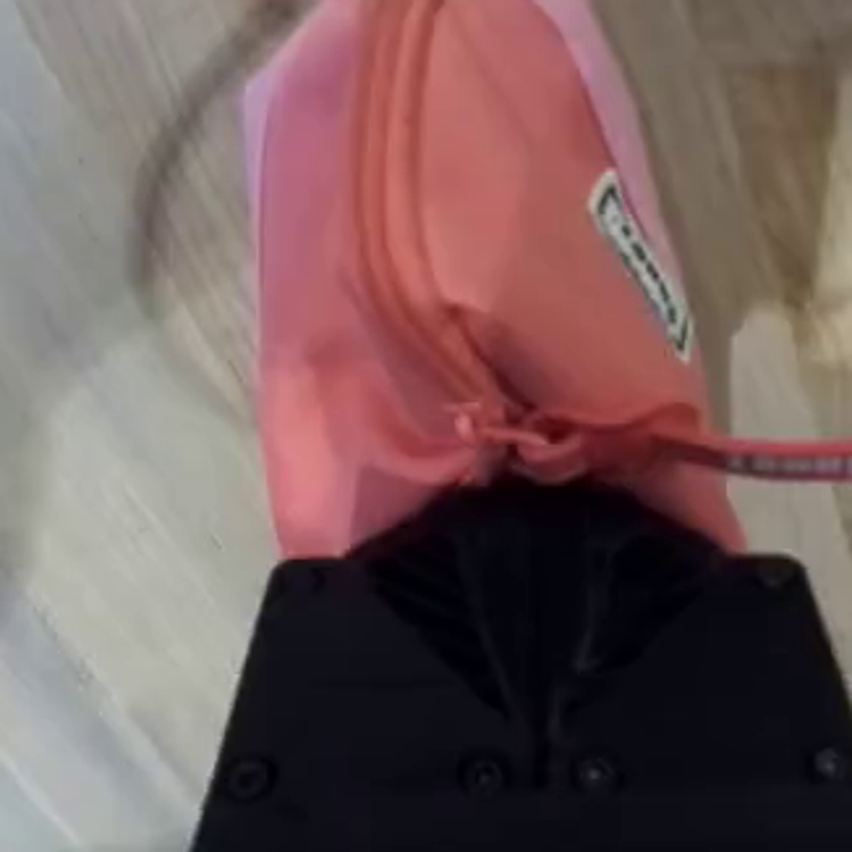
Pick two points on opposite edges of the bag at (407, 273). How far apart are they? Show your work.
Physical span ≈ 8.5 cm
Opposite edges: (257, 280), (672, 261)
Span in the image = √((672 - 257)² + (280 - 261)²) = 415 px
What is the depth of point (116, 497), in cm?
26.5
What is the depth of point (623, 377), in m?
0.180
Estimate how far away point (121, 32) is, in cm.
20.7
